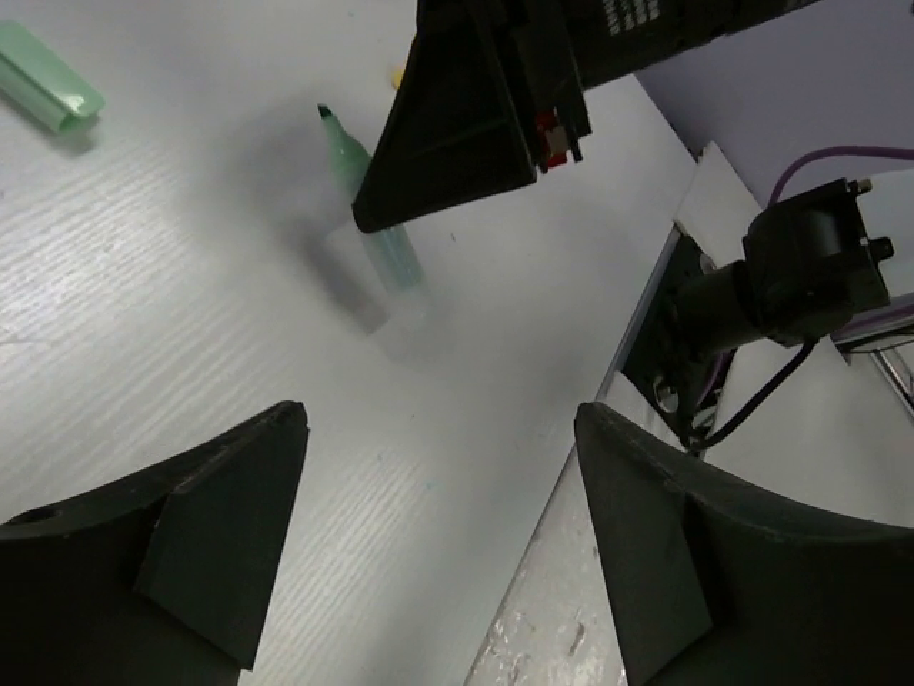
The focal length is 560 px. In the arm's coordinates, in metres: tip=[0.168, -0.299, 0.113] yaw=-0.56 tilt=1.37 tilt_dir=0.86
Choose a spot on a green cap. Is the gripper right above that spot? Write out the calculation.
Green cap: at (36, 77)
Spot straight below the gripper: (290, 480)
Offset right in the image ~ -0.120 m
Offset up in the image ~ 0.129 m
Image right, in the arm's axes = (cos(yaw), sin(yaw)) = (cos(-0.56), sin(-0.56)) = (0.847, -0.531)
Image up, in the arm's axes = (-sin(yaw), cos(yaw)) = (0.531, 0.847)
Move = offset right * image right + offset up * image up = -0.120 * (0.847, -0.531) + 0.129 * (0.531, 0.847) = (-0.033, 0.173) m
Target = tip + move = (0.168, -0.299) + (-0.033, 0.173) = (0.135, -0.126) m
Distance to move = sqrt((-0.033)**2 + 0.173**2) = 0.176 m
Lined up (within 0.02 m)? 0.176 >= 0.02, so no
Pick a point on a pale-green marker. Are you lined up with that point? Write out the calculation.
Pale-green marker: at (389, 249)
Spot straight below the gripper: (290, 480)
Offset right in the image ~ 0.039 m
Offset up in the image ~ 0.127 m
Image right, in the arm's axes = (cos(yaw), sin(yaw)) = (cos(-0.56), sin(-0.56)) = (0.847, -0.531)
Image up, in the arm's axes = (-sin(yaw), cos(yaw)) = (0.531, 0.847)
Move = offset right * image right + offset up * image up = 0.039 * (0.847, -0.531) + 0.127 * (0.531, 0.847) = (0.100, 0.087) m
Target = tip + move = (0.168, -0.299) + (0.100, 0.087) = (0.268, -0.212) m
Distance to move = sqrt(0.100**2 + 0.087**2) = 0.133 m
Lined up (within 0.02 m)? 0.133 >= 0.02, so no
